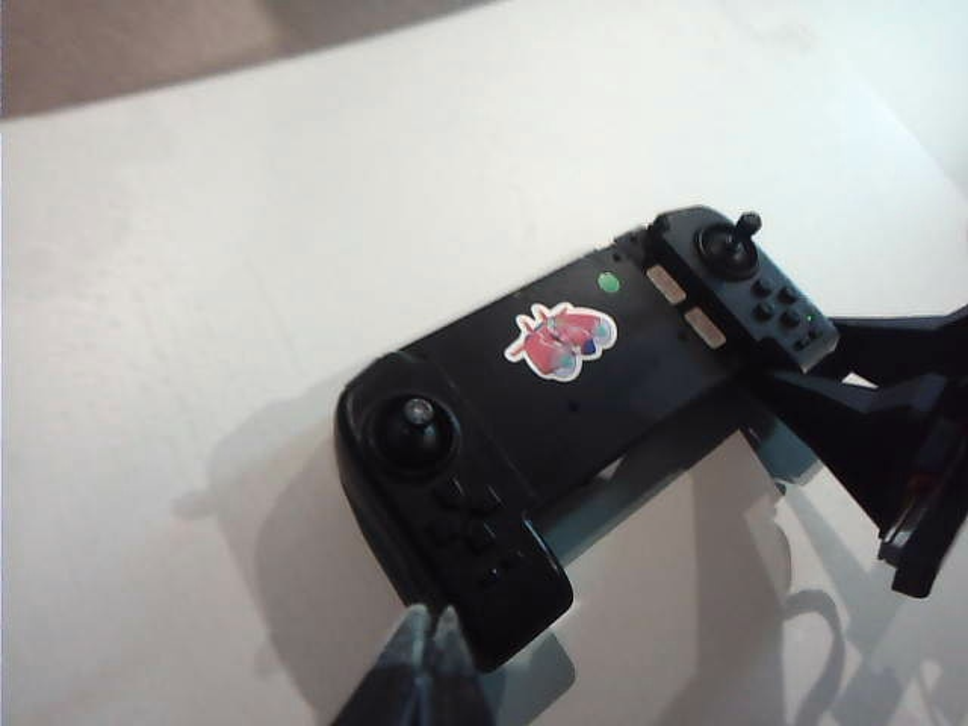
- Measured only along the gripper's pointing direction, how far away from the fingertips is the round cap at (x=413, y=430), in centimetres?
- About 12.0 centimetres.
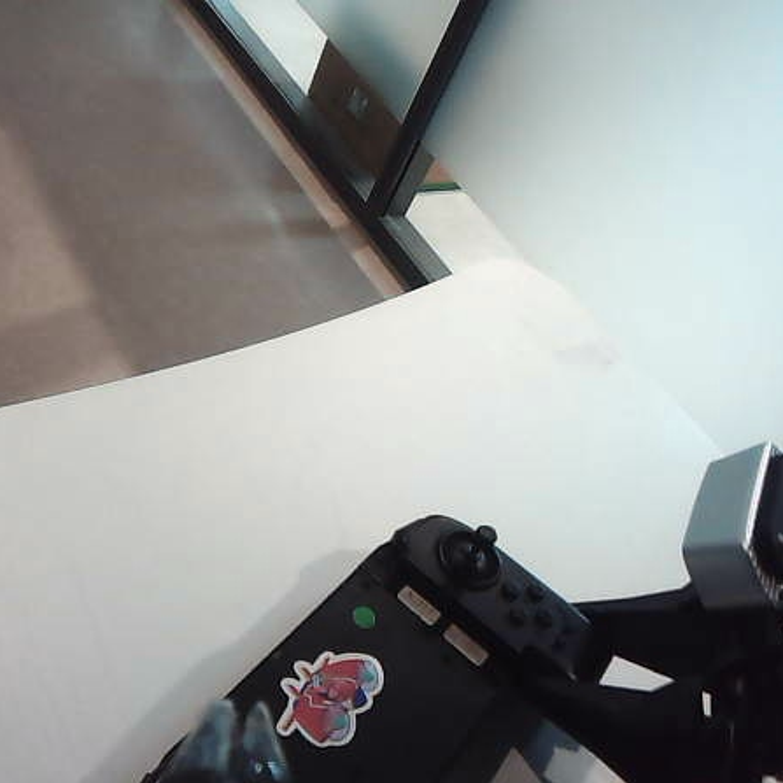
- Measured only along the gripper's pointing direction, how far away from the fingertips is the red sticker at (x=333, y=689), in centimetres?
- About 16.2 centimetres.
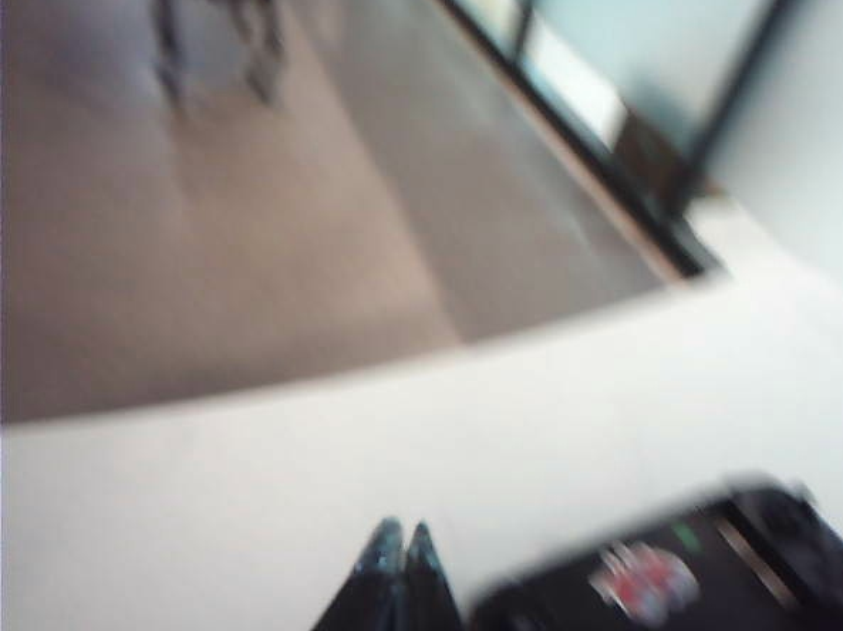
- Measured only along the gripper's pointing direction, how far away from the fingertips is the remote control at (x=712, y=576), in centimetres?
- About 15.5 centimetres.
